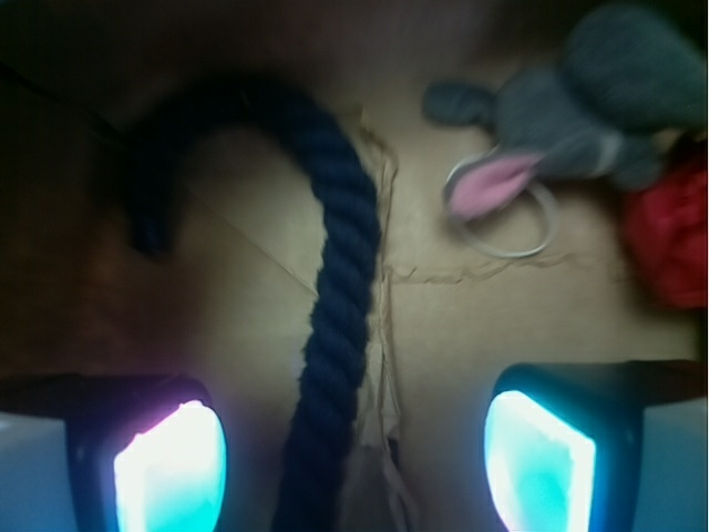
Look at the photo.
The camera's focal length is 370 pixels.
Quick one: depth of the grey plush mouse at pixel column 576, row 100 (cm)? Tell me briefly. 9.3 cm from the camera.
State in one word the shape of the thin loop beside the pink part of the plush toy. ring
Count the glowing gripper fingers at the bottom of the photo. two
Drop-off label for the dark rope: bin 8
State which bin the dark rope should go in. bin 8
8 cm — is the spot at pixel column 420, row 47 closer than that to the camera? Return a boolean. false
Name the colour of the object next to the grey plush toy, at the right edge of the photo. red
